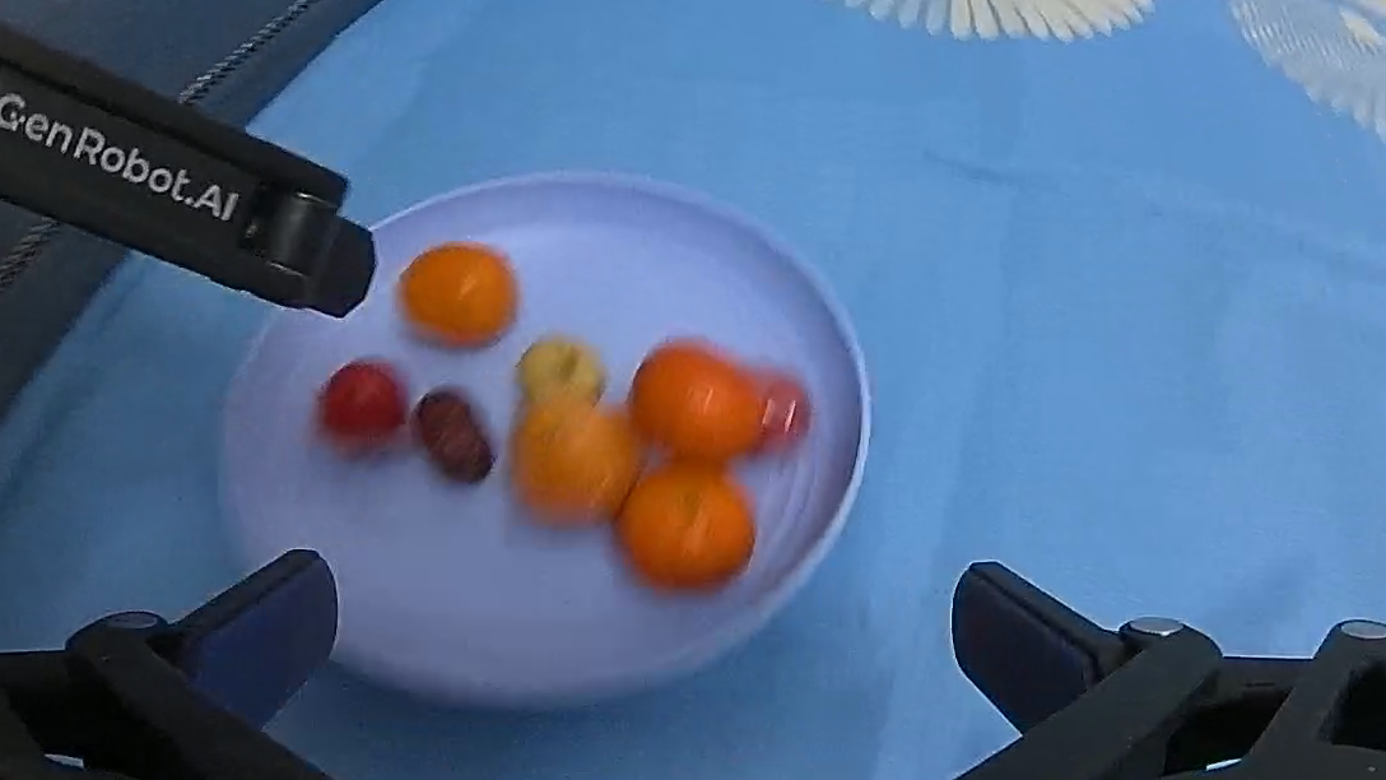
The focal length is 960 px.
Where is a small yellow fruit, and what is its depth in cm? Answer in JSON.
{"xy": [558, 363], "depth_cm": 29.3}
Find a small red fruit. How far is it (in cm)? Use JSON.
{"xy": [359, 414], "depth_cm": 28.2}
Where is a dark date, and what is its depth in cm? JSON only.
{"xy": [451, 432], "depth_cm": 28.3}
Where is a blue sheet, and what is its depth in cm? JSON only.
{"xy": [1124, 272], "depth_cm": 33.9}
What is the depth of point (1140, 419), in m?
0.294
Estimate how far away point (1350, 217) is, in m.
0.350
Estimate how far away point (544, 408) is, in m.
0.267
